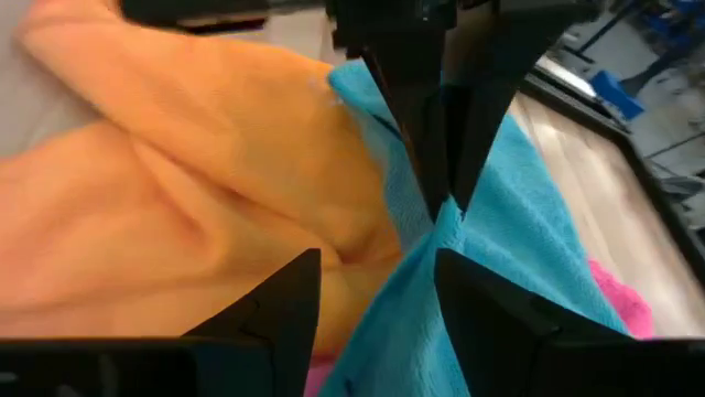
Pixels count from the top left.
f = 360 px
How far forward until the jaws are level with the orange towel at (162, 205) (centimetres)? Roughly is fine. About 5 centimetres.
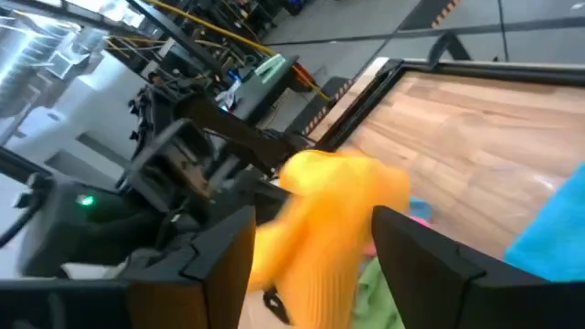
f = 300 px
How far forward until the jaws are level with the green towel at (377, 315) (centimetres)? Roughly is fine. About 20 centimetres.
